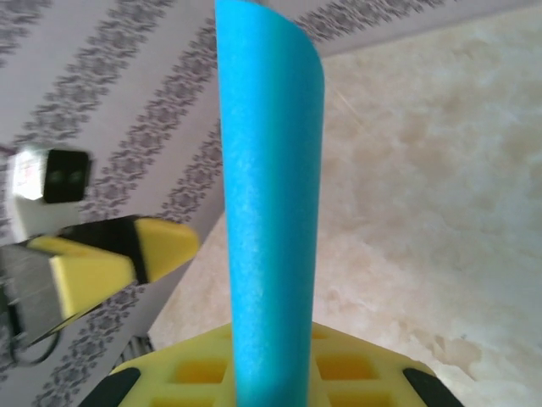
**Question:** Tell me if the spot at pixel (539,192) is nearer to the camera than 0.4 meters.
**Answer:** yes

**Question:** the spot at pixel (459,197) vs the spot at pixel (205,356), which is further away
**Answer:** the spot at pixel (459,197)

**Question:** Is the spot at pixel (159,309) nearer to the camera than the spot at pixel (488,258), or the other way round?
**Answer:** the spot at pixel (488,258)

**Question:** The spot at pixel (438,381) and the spot at pixel (207,56): which is further from the camera?
**Answer:** the spot at pixel (207,56)

